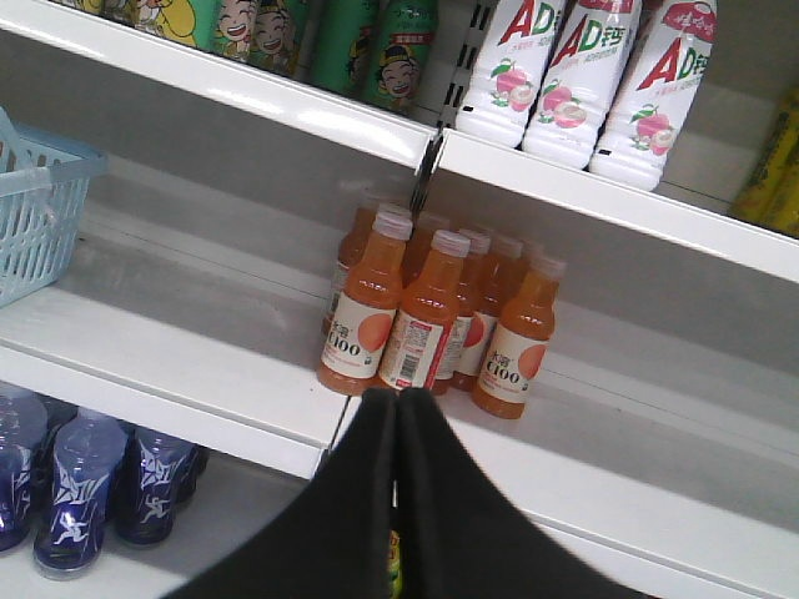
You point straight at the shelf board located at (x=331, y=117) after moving 47 millimeters left and 17 millimeters up.
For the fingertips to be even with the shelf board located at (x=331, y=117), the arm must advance 389 millimeters.
